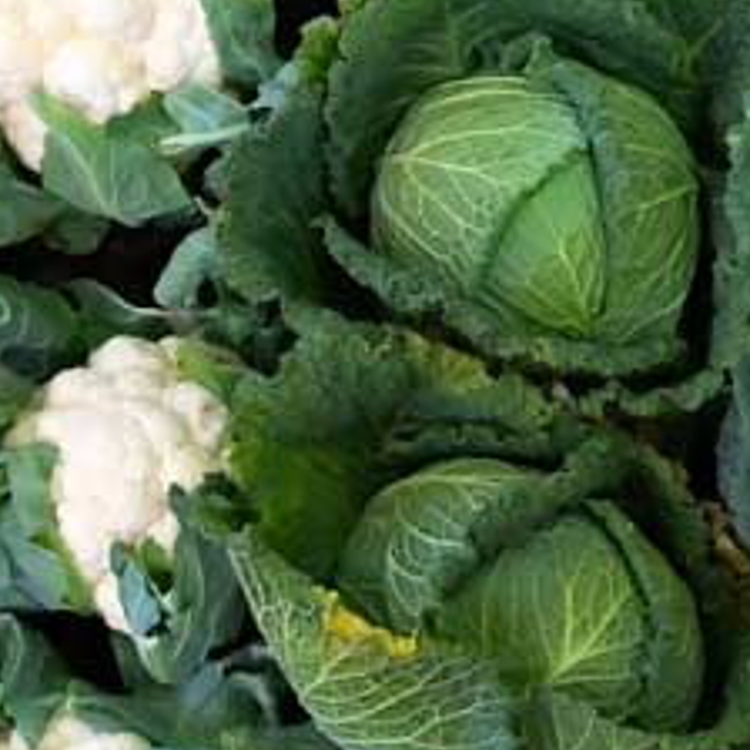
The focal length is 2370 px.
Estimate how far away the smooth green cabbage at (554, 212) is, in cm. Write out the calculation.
Edges: (369, 194), (699, 194)
Physical size: about 21.4 cm
Size in pixels = 699 - 369 = 330 px
Depth = focal length * physical size / size in pixels = 2370 * 21.4 / 330 = 153.7 cm
